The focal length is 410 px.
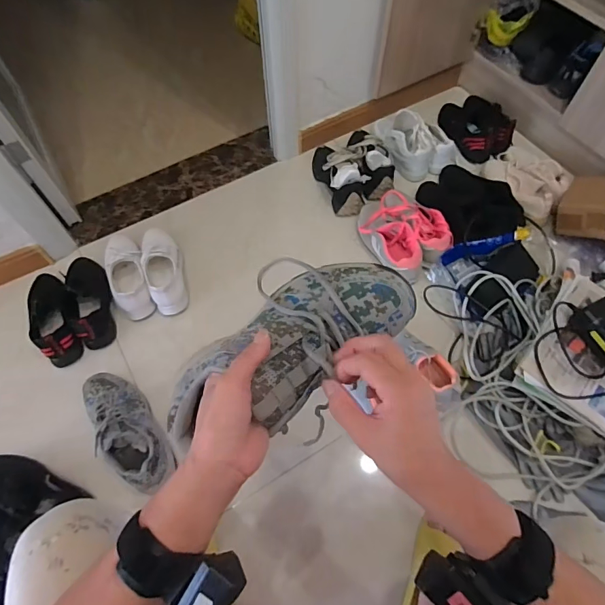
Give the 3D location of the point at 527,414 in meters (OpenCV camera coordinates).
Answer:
(0.450, 0.224, 0.820)

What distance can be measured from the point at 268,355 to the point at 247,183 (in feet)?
3.17

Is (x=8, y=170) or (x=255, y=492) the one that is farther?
(x=8, y=170)

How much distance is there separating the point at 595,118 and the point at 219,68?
116.9cm

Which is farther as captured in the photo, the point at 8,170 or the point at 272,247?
the point at 272,247

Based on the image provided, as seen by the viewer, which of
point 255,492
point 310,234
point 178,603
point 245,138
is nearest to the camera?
point 178,603

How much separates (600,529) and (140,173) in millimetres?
1396

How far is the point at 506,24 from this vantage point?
3.900ft

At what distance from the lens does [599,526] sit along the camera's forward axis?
0.37 m

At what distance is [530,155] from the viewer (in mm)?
1129

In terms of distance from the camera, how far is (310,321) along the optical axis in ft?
1.23

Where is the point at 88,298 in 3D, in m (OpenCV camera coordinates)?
(-0.522, -0.011, 1.001)

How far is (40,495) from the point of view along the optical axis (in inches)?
30.16

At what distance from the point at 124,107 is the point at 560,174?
4.528 ft

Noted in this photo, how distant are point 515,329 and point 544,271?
0.626ft

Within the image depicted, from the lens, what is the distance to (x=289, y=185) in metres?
1.21

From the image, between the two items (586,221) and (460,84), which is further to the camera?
(460,84)

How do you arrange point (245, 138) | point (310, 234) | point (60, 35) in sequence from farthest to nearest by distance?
point (60, 35)
point (245, 138)
point (310, 234)

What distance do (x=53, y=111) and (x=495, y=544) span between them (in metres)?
1.73

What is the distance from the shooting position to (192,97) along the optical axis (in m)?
1.42

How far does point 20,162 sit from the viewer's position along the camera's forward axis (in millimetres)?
936

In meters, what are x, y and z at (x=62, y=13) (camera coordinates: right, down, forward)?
(-1.072, -1.294, 1.833)

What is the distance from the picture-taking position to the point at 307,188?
1194mm
